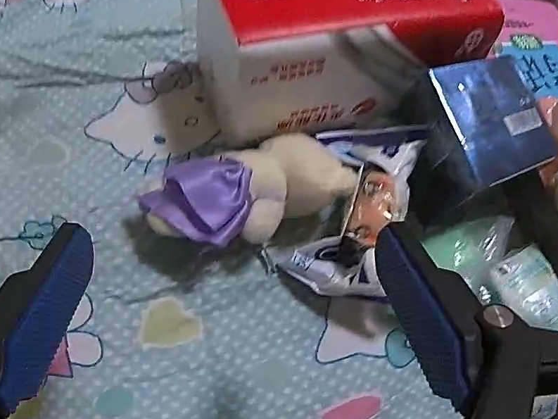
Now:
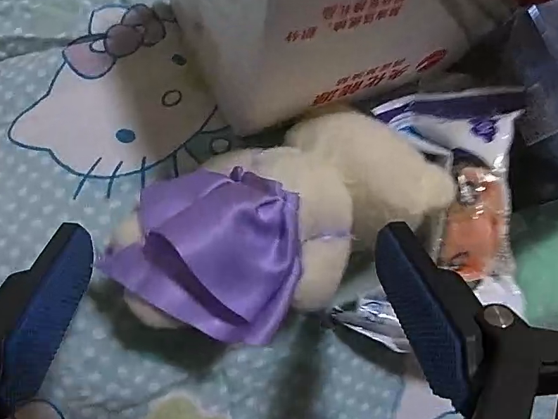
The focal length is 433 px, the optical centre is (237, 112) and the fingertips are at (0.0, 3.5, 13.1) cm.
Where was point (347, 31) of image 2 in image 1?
[290, 81]
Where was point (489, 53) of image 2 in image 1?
[409, 103]
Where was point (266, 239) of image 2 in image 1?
[229, 189]
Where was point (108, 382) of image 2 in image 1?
[126, 282]
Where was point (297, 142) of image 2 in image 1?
[261, 147]
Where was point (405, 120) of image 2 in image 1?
[344, 145]
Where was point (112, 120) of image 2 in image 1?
[152, 129]
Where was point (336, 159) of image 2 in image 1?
[280, 155]
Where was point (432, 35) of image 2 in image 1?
[357, 88]
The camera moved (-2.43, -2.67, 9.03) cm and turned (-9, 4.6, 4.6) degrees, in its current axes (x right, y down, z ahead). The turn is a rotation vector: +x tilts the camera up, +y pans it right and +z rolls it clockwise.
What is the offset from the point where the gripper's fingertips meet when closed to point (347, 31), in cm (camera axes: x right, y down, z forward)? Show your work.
Same point in image 1: (290, 81)
Lens distortion: small
With the camera's turn undone = (290, 81) rotated by (9, -4.6, -4.6) degrees = (250, 9)
Disparity in x = 250 - 347 = -97 px
Pixels from centre = 250 - 237 = 13 px
Depth = (focal length * move right - pixels from centre * move ahead) / disparity = (433 * (-2.43) - 13 * 9.03) / (-97) = (-1052.19 - 117.39) / (-97) = -1169.58 / (-97) = 12.1 cm
Right of the camera = (x - centre x) * depth / focal length = (347 - 237) * 12.1 / 433 = 3.1 cm
Down from the camera = (y - centre y) * depth / focal length = (31 - 112) * 12.1 / 433 = -2.3 cm
From the fingertips = (right, down, depth) - fingertips = (3.1, -2.3, 12.1) - (0.0, 3.5, 13.1) = (3.1, -5.8, -1.0) cm
Is that point where the fingertips would close? no
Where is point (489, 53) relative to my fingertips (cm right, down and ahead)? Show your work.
Same point in image 1: (409, 103)
Lens distortion: too large to triangulate
Depth by eye ≈ 15.7 cm
Right of the camera ≈ 10.5 cm
Down from the camera ≈ -2.5 cm
From the fingertips = (right, down, depth) - fingertips = (10.5, -2.5, 15.7) - (0.0, 3.5, 13.1) = (10.5, -6.0, 2.6) cm
Is that point where the fingertips would close? no
